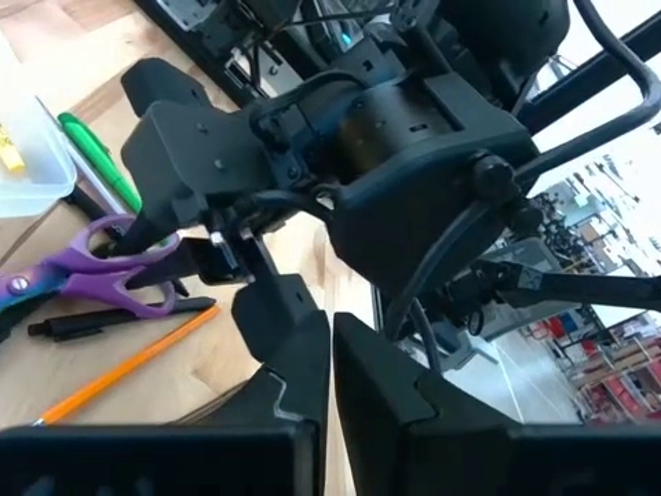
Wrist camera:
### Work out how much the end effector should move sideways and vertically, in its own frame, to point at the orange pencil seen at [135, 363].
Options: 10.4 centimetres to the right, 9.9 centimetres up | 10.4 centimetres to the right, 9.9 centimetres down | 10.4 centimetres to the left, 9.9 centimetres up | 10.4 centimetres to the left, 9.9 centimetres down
10.4 centimetres to the left, 9.9 centimetres down

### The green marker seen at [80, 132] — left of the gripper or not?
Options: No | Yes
Yes

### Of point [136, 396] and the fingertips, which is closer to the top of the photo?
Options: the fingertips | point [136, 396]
the fingertips

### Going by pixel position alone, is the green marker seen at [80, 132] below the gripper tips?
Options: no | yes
no

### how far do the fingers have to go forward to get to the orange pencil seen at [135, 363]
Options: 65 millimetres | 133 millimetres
133 millimetres

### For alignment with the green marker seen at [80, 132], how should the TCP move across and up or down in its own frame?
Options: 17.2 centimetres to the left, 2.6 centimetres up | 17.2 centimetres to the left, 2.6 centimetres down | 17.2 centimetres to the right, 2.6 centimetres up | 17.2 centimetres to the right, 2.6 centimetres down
17.2 centimetres to the left, 2.6 centimetres up

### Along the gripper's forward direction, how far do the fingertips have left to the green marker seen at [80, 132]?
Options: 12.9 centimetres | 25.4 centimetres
25.4 centimetres

